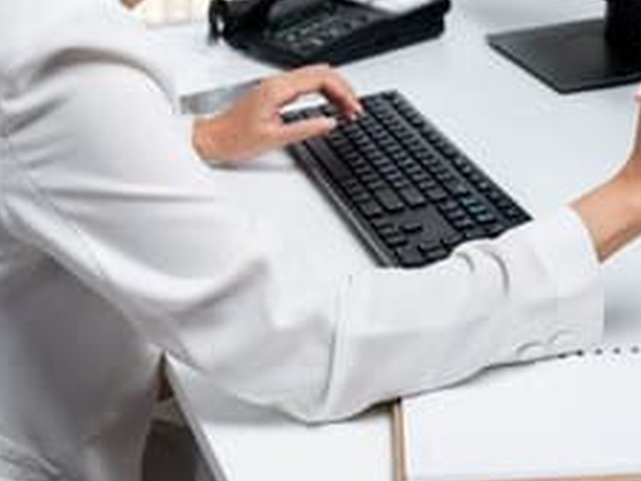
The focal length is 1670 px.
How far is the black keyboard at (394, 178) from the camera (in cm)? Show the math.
Opposite edges: (363, 95), (481, 240)
Actual span: about 16.2 cm
Span in the image = sqrt((481 - 363)^2 + (240 - 95)^2) = 187 px
Distance from the camera = focal length * actual span / span in the image = 1670 * 16.2 / 187 = 144.7 cm
